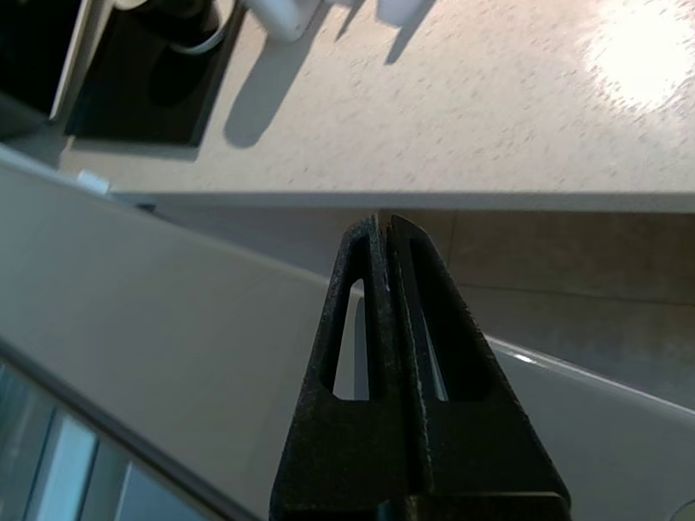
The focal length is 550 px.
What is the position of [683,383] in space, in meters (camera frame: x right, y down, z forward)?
(0.654, 0.239, 1.098)

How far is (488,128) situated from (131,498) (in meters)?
0.57

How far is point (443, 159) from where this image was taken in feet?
1.62

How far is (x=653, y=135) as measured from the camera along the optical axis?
418mm

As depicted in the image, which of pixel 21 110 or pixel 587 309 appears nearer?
pixel 21 110

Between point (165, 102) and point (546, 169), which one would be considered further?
point (165, 102)

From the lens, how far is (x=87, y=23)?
810mm

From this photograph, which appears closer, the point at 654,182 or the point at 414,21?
the point at 654,182

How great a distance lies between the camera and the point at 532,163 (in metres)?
0.46

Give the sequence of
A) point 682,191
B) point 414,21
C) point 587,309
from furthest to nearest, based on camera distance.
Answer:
point 587,309, point 414,21, point 682,191

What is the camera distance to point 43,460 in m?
0.63

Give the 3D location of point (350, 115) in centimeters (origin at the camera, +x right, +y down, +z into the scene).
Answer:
(0.1, -14.6, 55.7)

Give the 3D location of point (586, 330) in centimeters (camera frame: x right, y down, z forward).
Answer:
(50.8, 14.9, 120.0)

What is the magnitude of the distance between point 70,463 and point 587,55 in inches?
27.23

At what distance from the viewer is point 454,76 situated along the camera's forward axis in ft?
1.68

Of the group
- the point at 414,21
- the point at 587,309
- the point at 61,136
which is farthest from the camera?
the point at 587,309

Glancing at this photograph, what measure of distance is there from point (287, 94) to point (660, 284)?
0.93 m

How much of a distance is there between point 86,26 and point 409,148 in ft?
1.93

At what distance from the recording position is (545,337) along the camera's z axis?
4.044ft

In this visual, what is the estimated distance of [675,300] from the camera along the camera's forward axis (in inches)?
44.79

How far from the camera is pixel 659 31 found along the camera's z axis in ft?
1.43

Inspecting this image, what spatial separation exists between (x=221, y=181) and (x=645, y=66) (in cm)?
42.2

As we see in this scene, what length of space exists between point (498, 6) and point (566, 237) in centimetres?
85.1
